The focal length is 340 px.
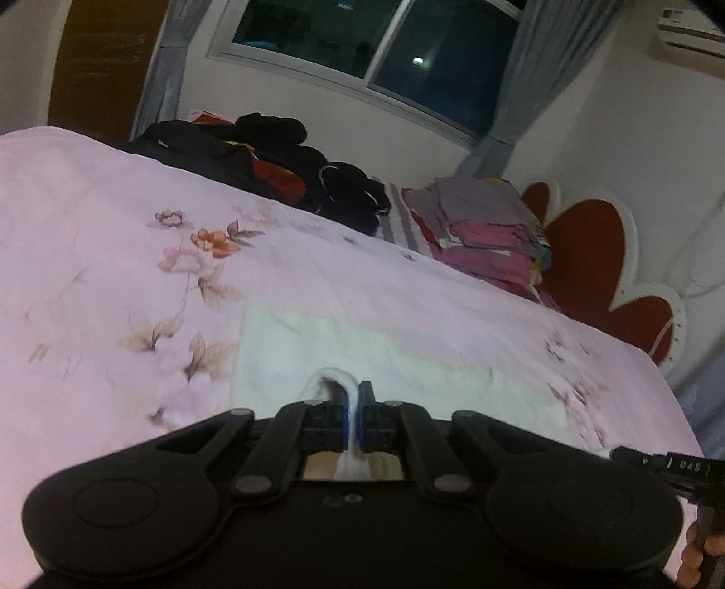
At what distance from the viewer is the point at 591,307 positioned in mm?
1200

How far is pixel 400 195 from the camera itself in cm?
173.7

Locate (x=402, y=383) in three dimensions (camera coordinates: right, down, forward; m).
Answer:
(0.046, 0.075, 0.319)

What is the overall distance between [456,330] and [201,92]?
1861 millimetres

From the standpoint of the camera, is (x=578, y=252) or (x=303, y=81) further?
(x=303, y=81)

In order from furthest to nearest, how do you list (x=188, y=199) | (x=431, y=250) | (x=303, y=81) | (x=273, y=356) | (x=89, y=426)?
(x=303, y=81)
(x=431, y=250)
(x=188, y=199)
(x=273, y=356)
(x=89, y=426)

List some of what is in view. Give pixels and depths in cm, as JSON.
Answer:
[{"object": "pale pink floral sheet", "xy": [316, 281], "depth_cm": 38.3}]

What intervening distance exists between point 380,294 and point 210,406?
254 mm

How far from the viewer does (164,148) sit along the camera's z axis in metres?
0.837

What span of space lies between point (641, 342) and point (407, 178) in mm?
1512

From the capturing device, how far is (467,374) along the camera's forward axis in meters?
0.372

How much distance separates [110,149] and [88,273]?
0.330 metres

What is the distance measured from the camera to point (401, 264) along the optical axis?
19.68 inches

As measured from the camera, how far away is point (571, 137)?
1.580 metres

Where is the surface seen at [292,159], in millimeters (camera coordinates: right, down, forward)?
(-238, -560, 1179)

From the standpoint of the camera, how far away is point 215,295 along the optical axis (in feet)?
0.991

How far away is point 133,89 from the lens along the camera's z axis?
1.301m

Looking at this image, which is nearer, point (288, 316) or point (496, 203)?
point (288, 316)
